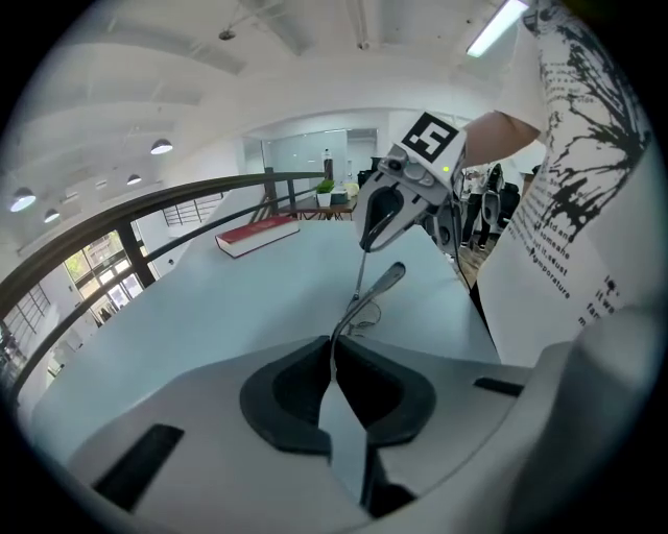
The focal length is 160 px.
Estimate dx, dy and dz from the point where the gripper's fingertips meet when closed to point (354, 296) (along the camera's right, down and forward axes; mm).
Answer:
(30, 9, 162)

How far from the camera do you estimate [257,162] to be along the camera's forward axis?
13.415 feet

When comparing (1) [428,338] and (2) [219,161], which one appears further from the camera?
(2) [219,161]

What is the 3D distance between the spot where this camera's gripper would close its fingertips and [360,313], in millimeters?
137

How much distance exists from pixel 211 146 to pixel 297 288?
5.240m

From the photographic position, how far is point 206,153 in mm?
3086

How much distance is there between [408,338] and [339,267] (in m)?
0.216

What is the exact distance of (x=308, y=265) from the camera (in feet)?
1.249

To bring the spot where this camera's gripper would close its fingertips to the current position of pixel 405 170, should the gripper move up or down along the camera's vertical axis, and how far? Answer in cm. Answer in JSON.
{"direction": "up", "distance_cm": 17.1}

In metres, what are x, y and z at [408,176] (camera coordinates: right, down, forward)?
(0.097, -0.108, 0.174)

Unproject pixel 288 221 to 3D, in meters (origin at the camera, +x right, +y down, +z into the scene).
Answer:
(-0.166, -0.152, 0.571)

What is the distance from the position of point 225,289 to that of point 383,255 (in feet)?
1.284

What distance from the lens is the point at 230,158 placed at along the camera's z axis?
323.4 centimetres

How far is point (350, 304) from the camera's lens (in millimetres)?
259

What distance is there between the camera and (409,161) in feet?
0.546

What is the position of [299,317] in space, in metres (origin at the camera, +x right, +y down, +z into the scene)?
(-0.054, 0.089, 0.239)

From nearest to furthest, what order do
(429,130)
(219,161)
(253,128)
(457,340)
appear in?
(429,130)
(457,340)
(253,128)
(219,161)

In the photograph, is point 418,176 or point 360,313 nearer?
point 418,176

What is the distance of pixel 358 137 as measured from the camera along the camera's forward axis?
4055 millimetres

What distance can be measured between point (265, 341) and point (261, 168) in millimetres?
5542

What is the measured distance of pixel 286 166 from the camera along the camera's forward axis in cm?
451.8

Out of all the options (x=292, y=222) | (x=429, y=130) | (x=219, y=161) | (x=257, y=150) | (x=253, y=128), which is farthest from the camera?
(x=257, y=150)

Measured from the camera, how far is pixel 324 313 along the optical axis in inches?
9.67

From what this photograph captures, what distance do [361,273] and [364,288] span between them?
43 mm

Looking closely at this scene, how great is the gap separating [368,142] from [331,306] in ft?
18.056

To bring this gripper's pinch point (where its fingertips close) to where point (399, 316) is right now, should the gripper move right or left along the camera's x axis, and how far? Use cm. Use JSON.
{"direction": "right", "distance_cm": 9.6}

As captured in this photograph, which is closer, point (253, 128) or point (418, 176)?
point (418, 176)
